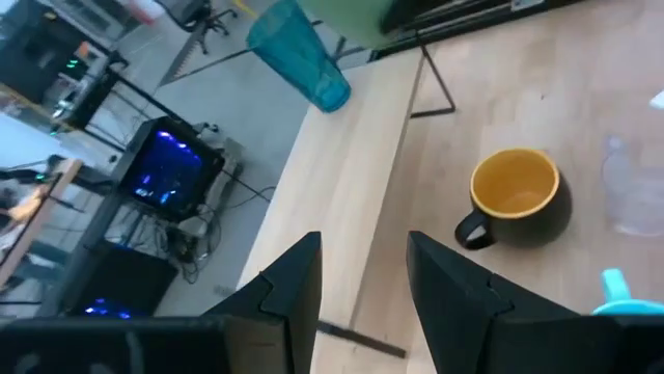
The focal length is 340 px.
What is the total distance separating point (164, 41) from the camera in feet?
16.765

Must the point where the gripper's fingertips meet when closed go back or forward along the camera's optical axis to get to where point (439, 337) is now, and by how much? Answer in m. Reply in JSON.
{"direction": "back", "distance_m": 0.029}

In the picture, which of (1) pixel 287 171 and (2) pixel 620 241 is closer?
(2) pixel 620 241

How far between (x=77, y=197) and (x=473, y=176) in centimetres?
311.0

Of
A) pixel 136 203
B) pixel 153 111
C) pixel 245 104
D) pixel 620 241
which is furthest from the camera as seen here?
pixel 153 111

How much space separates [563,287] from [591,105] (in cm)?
25.8

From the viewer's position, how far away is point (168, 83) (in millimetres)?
4440

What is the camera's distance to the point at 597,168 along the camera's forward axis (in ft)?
1.367

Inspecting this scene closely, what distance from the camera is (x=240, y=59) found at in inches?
141.06

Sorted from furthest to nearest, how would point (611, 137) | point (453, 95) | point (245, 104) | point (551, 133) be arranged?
point (245, 104), point (453, 95), point (551, 133), point (611, 137)

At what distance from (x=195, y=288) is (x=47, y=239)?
1580 mm

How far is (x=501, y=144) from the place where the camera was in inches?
19.84

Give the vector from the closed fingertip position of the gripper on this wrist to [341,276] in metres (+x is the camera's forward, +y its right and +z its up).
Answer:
(0.269, -0.002, -0.078)

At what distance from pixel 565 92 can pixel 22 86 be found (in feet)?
9.506

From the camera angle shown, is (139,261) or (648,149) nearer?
(648,149)

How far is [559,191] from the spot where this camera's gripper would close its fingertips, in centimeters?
31.2

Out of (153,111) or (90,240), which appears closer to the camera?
(90,240)

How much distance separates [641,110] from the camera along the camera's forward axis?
0.420 meters

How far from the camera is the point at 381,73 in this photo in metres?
0.511

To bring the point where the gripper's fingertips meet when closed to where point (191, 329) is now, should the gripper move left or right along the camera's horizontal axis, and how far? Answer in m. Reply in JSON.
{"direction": "left", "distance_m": 0.025}

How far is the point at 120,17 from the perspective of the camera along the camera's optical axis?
484.5cm

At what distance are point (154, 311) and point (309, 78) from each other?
2404 mm

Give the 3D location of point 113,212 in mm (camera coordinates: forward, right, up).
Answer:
(2229, -1480, -147)

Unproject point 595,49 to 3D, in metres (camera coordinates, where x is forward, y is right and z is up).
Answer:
(0.495, 0.388, 0.210)

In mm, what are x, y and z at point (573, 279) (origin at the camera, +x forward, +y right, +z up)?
(377, 271, -101)

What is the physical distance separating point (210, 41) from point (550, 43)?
4.702m

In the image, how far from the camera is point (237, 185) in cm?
248.0
